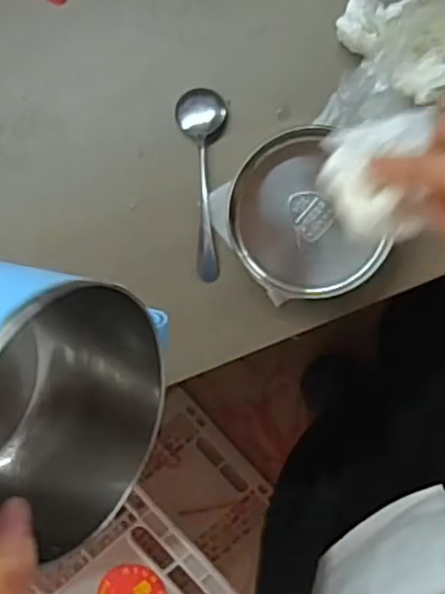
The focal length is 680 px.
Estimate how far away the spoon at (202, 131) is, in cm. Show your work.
Edge pixels: (202, 88), (202, 282)
True size across the line of sight ≈ 15.9 cm
Size in pixels = 282 − 88 = 194 px
Distance = focal length × true size / size in pixels = 680 × 15.9 / 194 = 55.7 cm
